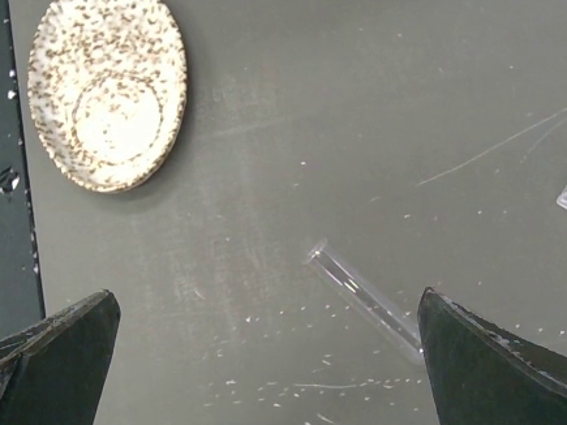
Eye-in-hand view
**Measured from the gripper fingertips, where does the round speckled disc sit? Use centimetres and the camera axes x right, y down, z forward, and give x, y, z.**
[-12.1, -14.5, 21.8]

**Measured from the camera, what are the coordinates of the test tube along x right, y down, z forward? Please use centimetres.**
[5.2, 3.6, 33.3]

